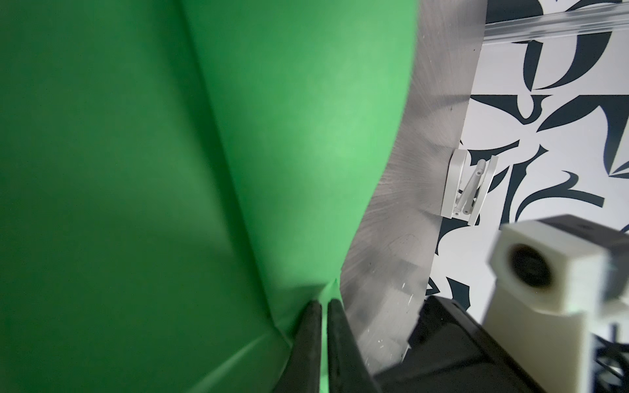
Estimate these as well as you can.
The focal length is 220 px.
At what distance from the camera does the surface at column 472, row 102 appear? Close to 61.5 cm.
Calculate the distance from the surface at column 507, row 88 to the surface at column 571, row 55. Roughly 12.5 cm.
Can you tell how far the surface at column 483, row 251 is from the camera? The camera is 59.9 cm from the surface at column 483, row 251.
Need the farther of the surface at column 571, row 55 and the surface at column 387, row 291 from the camera. The surface at column 571, row 55 is deeper.
